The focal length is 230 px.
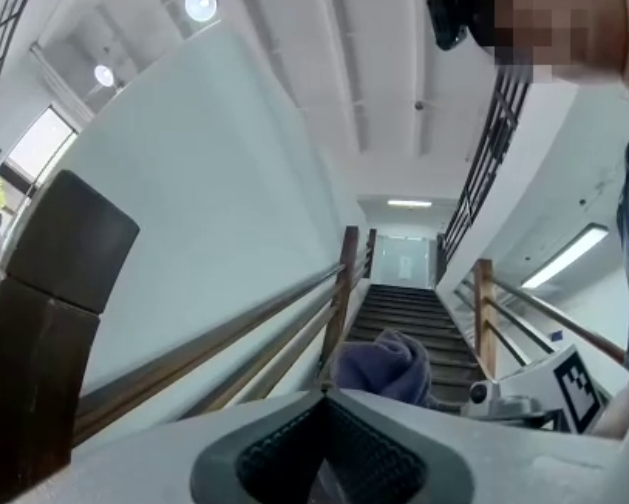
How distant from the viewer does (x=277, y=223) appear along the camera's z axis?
1.100m

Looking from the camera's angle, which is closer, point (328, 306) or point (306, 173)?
point (306, 173)

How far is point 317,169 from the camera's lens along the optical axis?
155.2 cm

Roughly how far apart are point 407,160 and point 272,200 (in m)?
4.488

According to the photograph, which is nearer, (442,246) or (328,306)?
(328,306)

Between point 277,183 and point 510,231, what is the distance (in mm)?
1830

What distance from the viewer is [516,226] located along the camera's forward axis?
4.849 feet

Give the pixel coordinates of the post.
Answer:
(47, 334)

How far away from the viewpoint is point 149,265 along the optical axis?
0.495 m

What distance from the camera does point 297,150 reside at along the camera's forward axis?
1242 mm

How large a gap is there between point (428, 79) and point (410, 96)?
43.5 cm

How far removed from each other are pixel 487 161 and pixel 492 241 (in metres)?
1.066

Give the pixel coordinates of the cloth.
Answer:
(382, 365)

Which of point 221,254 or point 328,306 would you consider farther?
point 328,306

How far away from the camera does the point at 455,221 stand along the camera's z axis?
10.801 ft

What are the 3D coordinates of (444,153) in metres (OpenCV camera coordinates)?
(2.563, -2.039, 4.174)

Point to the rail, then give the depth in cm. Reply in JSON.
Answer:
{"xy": [210, 340], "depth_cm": 63.0}

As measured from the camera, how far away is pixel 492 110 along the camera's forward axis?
182.6cm

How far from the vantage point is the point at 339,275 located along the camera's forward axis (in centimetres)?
220.9

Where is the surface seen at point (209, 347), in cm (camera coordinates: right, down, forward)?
(-30.4, 26.4, 60.4)
